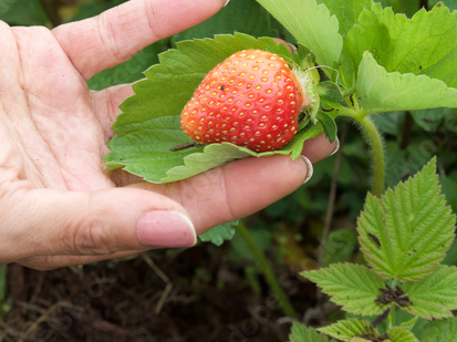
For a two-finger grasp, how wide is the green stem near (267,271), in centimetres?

0.4 cm

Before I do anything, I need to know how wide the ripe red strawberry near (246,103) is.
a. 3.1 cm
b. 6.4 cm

a

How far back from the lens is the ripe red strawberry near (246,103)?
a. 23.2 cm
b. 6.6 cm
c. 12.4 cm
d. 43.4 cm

a

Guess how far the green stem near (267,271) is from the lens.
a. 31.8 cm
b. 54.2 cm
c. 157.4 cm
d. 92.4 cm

a

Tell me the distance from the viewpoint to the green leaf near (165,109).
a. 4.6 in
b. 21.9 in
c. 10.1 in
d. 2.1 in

c

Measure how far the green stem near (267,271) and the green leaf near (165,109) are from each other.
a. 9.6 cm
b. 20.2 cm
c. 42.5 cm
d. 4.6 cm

a

